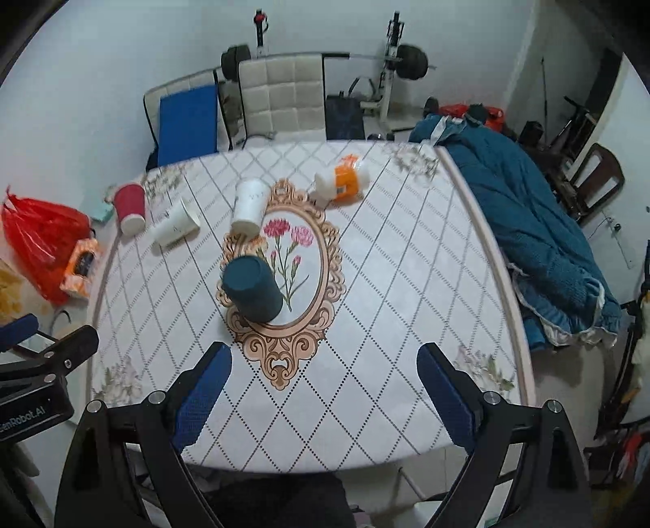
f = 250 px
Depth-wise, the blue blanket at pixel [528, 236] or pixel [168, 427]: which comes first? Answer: Pixel [168, 427].
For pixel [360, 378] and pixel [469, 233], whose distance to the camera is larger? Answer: Pixel [469, 233].
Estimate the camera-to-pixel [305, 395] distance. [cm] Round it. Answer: Approx. 33 cm.
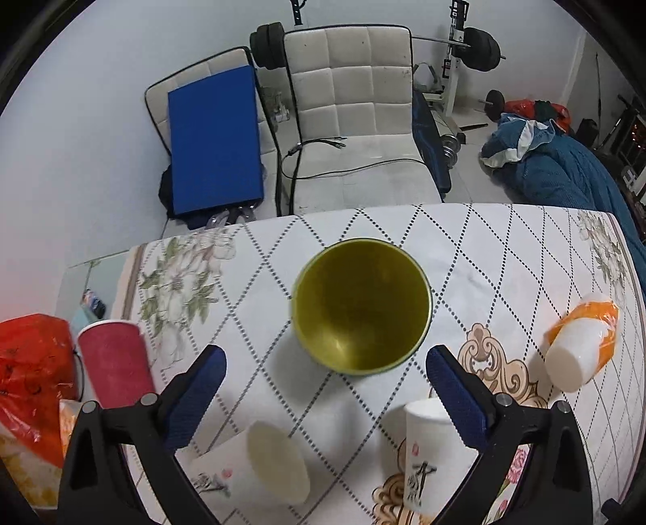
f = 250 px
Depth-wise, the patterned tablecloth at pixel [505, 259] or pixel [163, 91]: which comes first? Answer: The patterned tablecloth at pixel [505, 259].
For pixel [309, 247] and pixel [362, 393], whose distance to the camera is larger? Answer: Pixel [309, 247].
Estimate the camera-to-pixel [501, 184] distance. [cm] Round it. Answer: Approx. 113 cm.
